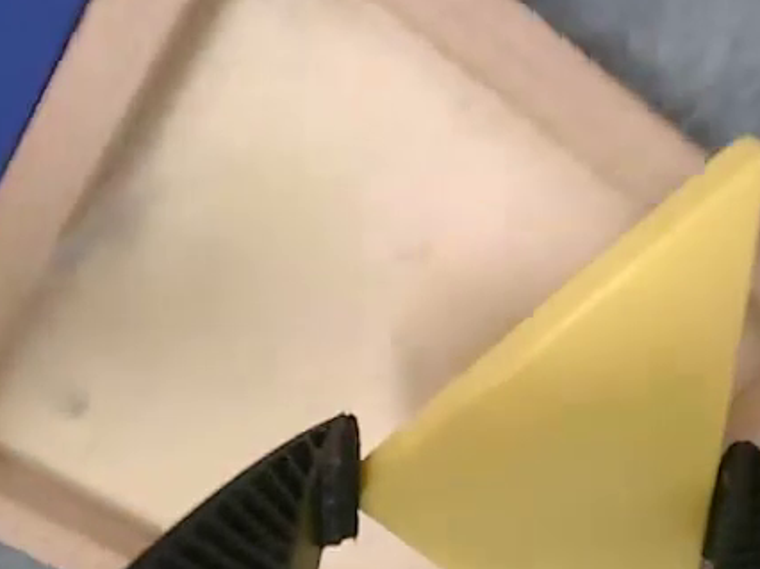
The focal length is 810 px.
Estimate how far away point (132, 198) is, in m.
0.138
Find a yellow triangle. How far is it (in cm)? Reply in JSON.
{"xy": [582, 459], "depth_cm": 11.3}
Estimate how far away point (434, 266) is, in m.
0.139
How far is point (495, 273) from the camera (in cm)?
13.7
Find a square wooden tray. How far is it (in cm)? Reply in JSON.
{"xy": [43, 193], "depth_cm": 13.1}
